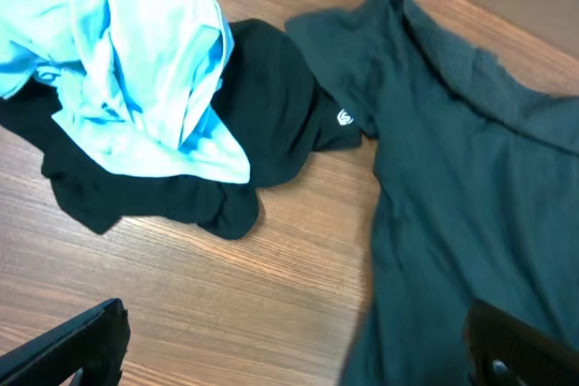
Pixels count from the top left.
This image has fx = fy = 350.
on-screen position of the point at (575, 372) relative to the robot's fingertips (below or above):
below
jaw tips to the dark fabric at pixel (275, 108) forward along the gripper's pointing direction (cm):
26
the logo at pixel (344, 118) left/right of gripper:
right
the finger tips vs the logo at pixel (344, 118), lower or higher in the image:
lower
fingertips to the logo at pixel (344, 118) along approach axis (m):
0.29
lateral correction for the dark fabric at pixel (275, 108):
left
